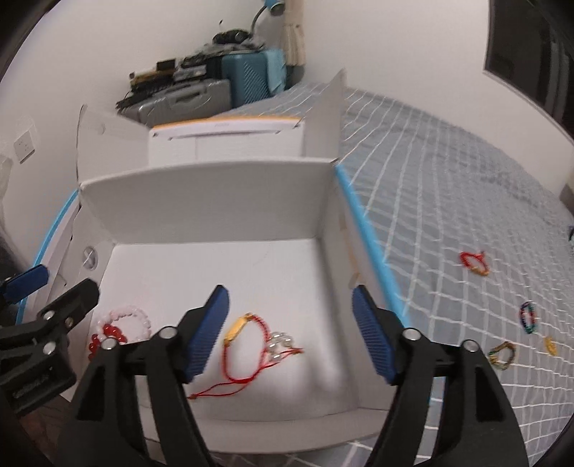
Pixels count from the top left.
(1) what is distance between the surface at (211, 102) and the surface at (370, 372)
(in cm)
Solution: about 94.4 centimetres
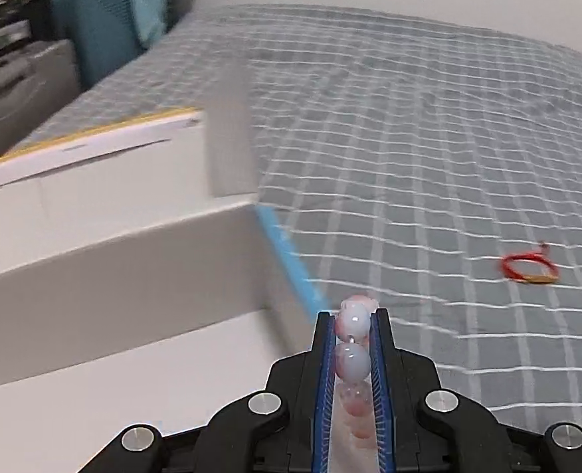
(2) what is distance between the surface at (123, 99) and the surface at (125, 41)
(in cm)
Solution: about 33.2 centimetres
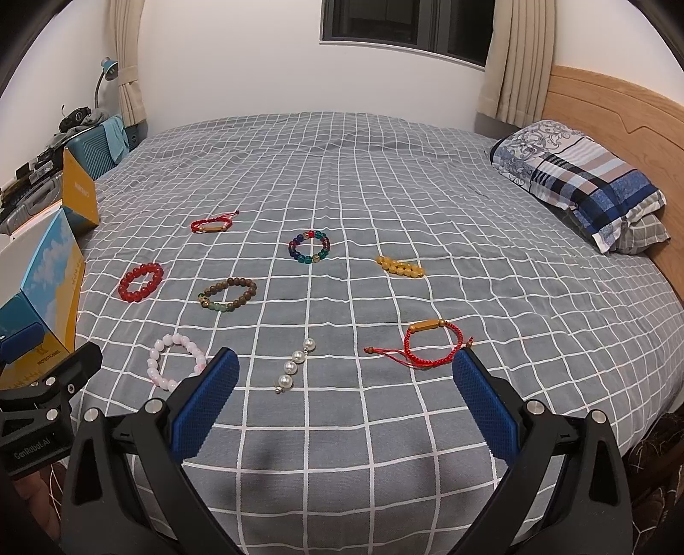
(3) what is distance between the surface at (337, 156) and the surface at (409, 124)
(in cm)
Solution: about 49.3 centimetres
